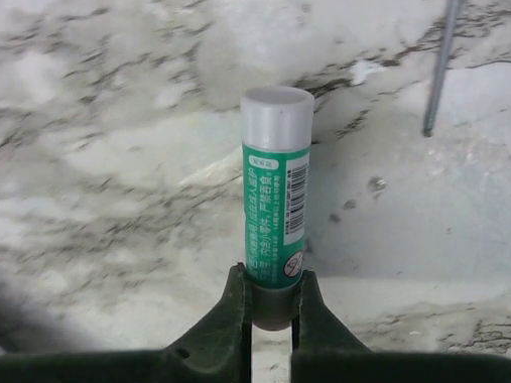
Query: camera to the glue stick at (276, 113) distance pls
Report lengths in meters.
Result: I'd estimate 0.097 m.
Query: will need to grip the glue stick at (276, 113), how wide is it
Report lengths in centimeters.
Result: It's about 1.7 cm across.
